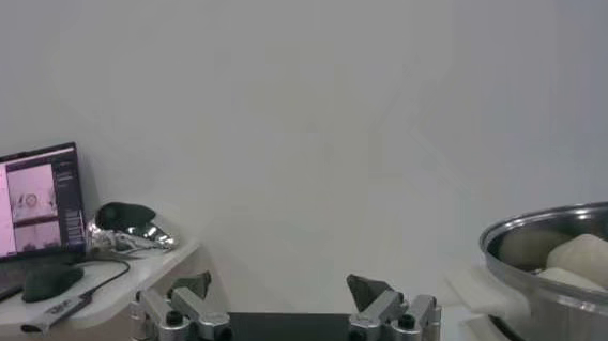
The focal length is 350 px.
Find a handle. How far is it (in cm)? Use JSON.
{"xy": [490, 298], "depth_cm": 31.6}
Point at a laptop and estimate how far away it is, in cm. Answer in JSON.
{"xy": [16, 192], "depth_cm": 81.3}
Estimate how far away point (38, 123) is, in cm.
81.5
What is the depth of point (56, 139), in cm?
81.0
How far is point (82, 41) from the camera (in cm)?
76.8
